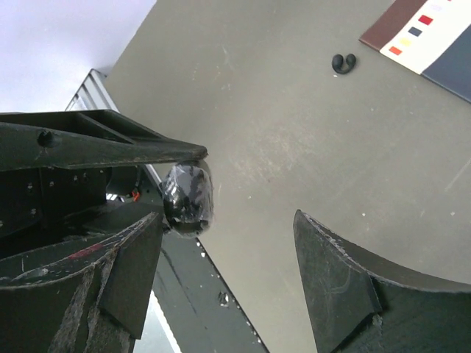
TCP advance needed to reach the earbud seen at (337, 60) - 24.3 cm
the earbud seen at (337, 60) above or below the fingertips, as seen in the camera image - Above
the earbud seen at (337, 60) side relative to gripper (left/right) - Right
